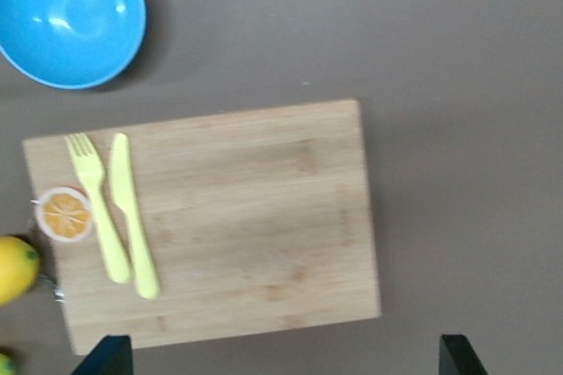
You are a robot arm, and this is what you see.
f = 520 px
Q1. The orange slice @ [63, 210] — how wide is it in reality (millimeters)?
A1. The real width of the orange slice @ [63, 210] is roughly 55 millimeters.

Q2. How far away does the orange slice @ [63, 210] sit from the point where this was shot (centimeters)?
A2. From the lens, the orange slice @ [63, 210] is about 51.6 centimeters away.

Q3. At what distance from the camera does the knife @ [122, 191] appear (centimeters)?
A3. Measured from the camera, the knife @ [122, 191] is 51.5 centimeters away.

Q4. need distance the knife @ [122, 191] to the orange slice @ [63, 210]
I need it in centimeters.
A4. The straight-line distance between the knife @ [122, 191] and the orange slice @ [63, 210] is 6.3 centimeters.

